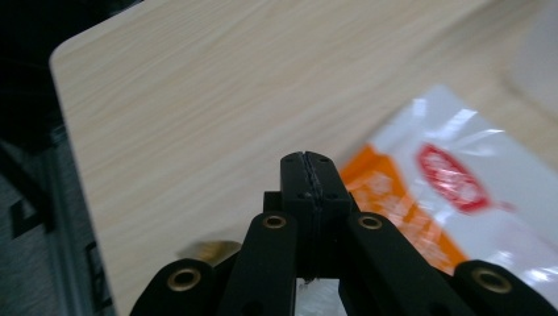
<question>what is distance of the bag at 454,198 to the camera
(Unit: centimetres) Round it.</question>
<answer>It's 15 cm away.</answer>
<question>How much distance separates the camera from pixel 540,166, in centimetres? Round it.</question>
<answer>I'd estimate 14 cm.</answer>
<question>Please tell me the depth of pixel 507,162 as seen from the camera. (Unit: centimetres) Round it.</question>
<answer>It's 15 cm away.</answer>
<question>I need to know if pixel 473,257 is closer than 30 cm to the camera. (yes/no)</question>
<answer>Yes.</answer>
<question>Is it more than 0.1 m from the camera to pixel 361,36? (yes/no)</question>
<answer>Yes.</answer>
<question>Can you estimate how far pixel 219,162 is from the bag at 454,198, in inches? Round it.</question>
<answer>Looks like 6 in.</answer>
